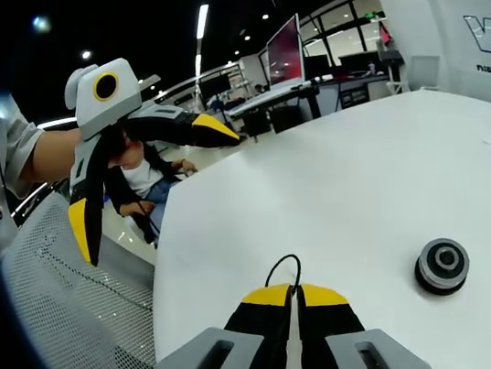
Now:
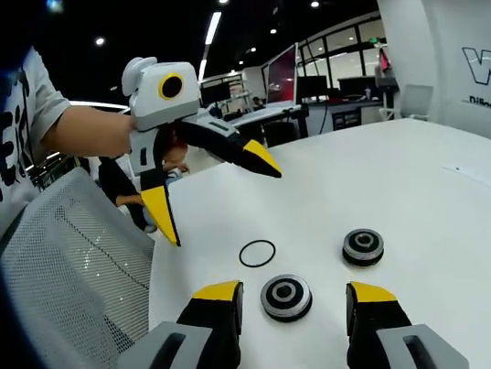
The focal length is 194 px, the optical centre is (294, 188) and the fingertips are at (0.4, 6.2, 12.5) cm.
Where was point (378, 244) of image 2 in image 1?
[464, 263]
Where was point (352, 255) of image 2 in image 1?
[429, 281]
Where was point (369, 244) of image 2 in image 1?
[454, 265]
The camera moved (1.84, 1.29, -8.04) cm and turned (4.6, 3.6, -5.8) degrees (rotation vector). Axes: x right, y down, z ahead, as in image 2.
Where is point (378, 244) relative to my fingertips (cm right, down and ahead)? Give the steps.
Match in image 1: (464, 263)
Lens distortion: too large to triangulate
Depth by eye ≈ 17.4 cm
Right of the camera ≈ 8.4 cm
Down from the camera ≈ 5.6 cm
From the fingertips = (right, down, depth) − fingertips = (8.4, 5.6, 17.4) − (0.4, 6.2, 12.5) = (8.0, -0.6, 4.9) cm
Between the fingers? no
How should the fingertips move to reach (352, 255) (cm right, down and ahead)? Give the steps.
Match in image 1: (429, 281)
Lens distortion: too large to triangulate
Depth by eye ≈ 17.2 cm
Right of the camera ≈ 5.6 cm
Down from the camera ≈ 6.5 cm
From the fingertips = (right, down, depth) − fingertips = (5.6, 6.5, 17.2) − (0.4, 6.2, 12.5) = (5.2, 0.3, 4.7) cm
Between the fingers? no
